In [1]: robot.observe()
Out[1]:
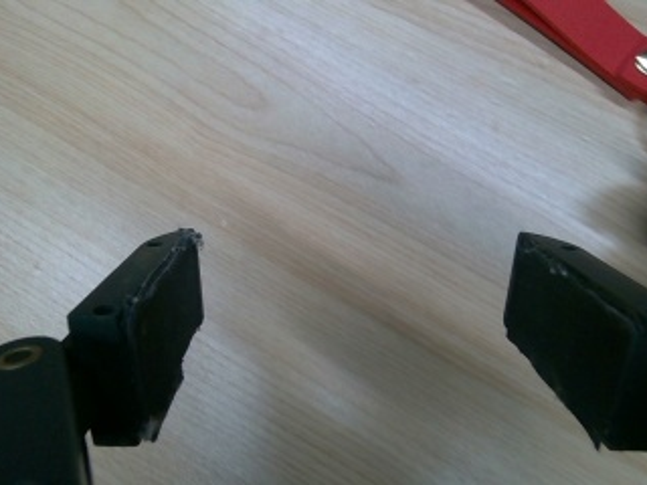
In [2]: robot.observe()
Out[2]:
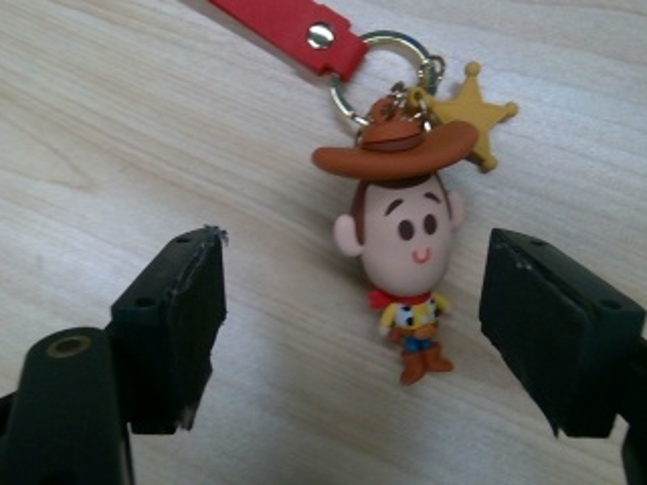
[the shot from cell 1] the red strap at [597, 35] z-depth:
5 inches
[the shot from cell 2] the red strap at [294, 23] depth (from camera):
5 inches
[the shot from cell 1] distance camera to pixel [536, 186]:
5 inches
